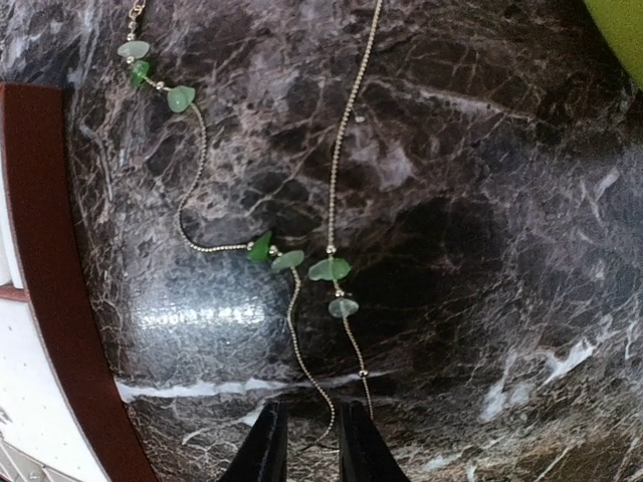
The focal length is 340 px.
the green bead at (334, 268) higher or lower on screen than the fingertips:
higher
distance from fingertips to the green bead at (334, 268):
2 inches
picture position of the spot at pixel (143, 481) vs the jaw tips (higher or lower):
lower
